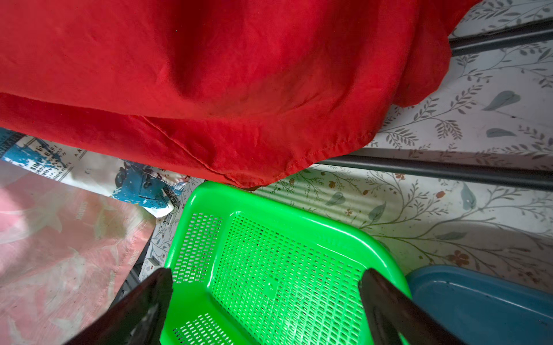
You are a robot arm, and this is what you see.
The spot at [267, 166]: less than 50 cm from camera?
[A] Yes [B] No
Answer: [A]
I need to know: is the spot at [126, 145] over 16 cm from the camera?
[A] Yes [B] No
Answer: [A]
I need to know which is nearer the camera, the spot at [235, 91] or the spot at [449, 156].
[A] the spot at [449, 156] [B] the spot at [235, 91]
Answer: [B]
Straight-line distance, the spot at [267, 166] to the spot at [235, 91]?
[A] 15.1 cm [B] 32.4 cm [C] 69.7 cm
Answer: [A]
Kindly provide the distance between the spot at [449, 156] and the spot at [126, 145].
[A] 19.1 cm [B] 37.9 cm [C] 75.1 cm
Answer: [B]
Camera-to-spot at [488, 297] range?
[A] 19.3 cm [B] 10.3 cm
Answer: [A]
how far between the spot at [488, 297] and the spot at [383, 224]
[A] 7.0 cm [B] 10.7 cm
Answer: [B]
